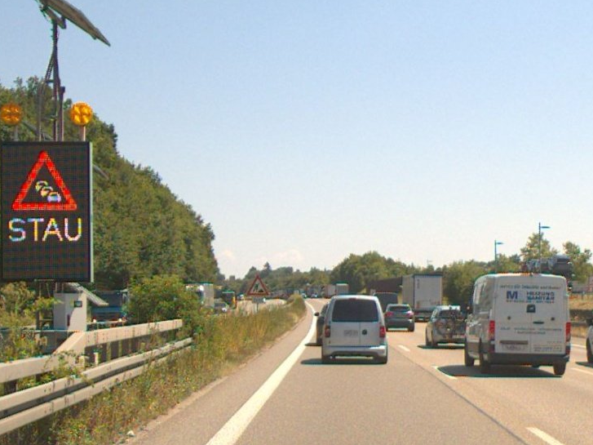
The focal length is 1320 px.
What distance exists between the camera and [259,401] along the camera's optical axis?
71.8 feet

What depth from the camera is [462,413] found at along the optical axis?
1957 cm

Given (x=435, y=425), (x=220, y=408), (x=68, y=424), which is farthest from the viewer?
(x=220, y=408)

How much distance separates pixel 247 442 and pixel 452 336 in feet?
108

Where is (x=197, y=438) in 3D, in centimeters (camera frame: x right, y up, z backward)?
(-119, -247, -1584)

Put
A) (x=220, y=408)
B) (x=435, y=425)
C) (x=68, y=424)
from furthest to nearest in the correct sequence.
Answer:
1. (x=220, y=408)
2. (x=435, y=425)
3. (x=68, y=424)

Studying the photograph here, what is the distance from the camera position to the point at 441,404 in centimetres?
2131

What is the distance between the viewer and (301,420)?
18.4m

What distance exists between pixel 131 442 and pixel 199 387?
8.66 metres

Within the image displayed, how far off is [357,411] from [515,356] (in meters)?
10.0

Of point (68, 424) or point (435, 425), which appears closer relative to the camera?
point (68, 424)

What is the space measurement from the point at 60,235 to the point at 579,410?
334 inches

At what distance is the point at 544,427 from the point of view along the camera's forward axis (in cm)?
1738

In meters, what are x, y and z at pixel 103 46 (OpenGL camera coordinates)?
(-3.24, 2.80, -22.62)

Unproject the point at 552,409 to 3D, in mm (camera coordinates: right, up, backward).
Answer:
(4062, -2826, -20603)

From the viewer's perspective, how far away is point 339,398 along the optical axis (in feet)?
75.4

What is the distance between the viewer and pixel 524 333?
29.2 metres

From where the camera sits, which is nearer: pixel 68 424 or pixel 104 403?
pixel 68 424

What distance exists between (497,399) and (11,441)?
470 inches

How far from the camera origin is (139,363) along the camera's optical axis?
66.0 ft

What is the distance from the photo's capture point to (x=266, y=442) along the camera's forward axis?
50.2 ft

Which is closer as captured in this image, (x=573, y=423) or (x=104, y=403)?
(x=104, y=403)

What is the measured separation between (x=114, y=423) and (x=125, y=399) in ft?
2.26
